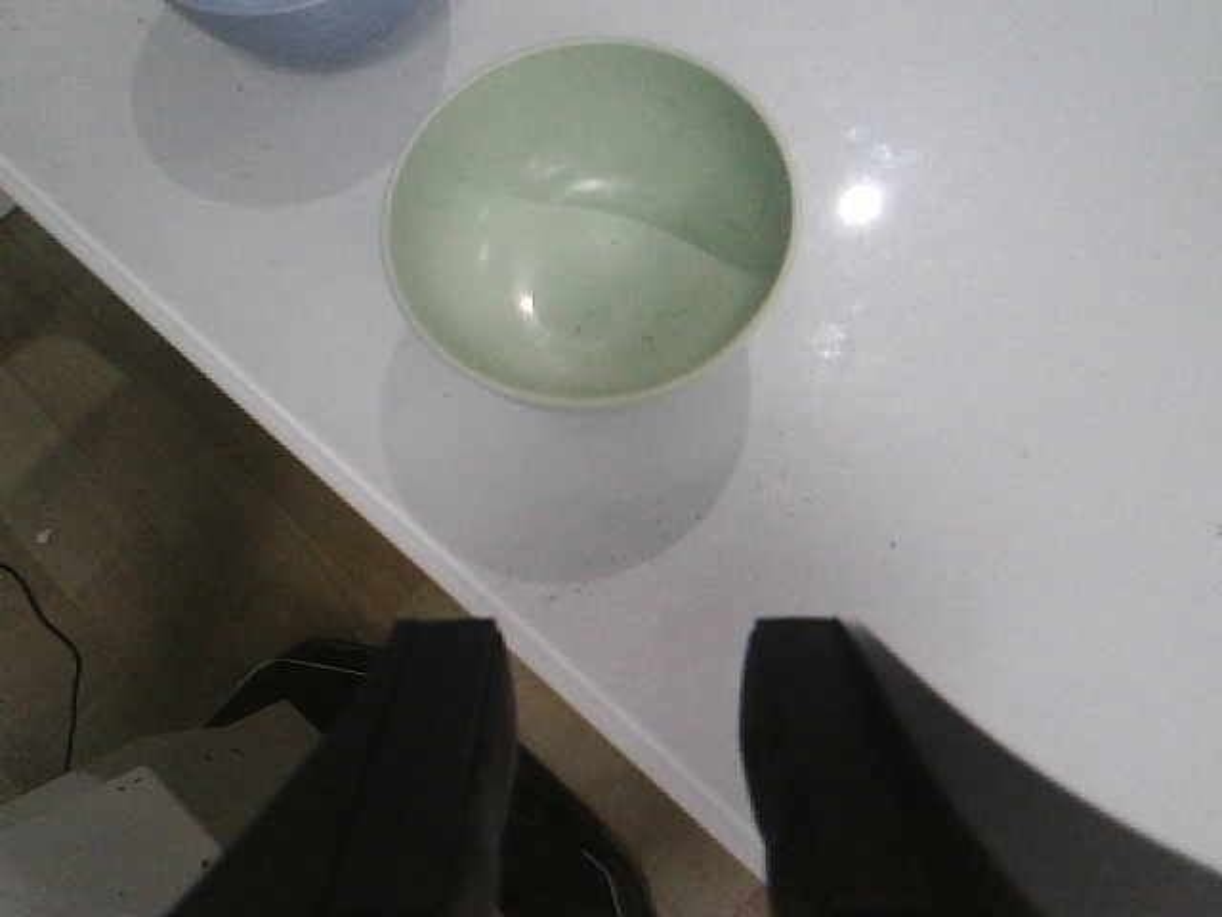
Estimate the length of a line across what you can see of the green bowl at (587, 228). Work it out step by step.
True size ≈ 13.0 cm
Opposite edges: (384, 224), (791, 224)
Size in the image = 791 − 384 = 407 px
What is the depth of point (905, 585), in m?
0.316
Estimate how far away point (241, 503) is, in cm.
119.4
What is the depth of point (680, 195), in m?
0.347
